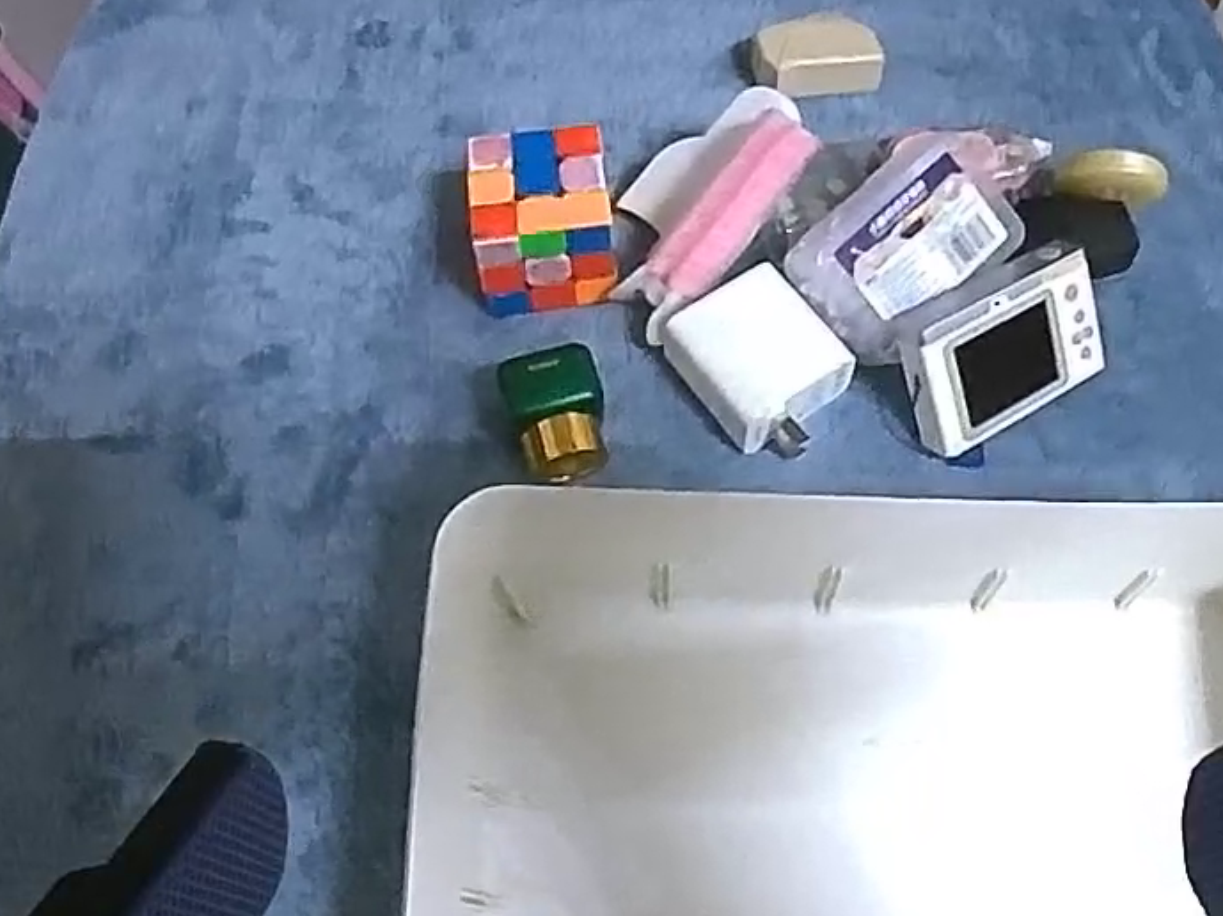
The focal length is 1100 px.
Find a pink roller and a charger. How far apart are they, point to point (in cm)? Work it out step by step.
Pink roller: at (774, 148), depth ≈ 40.3 cm
Charger: at (755, 355), depth ≈ 41.3 cm
Gap across the image ≈ 7.9 cm
Depth gap = 41.3 - 40.3 = 1.0 cm
Straight-line distance = √(gap across the image² + depth gap²) = √(7.9² + 1.0²) = 8.0 cm
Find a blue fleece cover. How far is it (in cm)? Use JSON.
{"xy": [222, 419], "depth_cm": 41.9}
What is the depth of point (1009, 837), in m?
0.365
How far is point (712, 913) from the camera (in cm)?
34.8
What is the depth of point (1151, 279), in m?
0.477
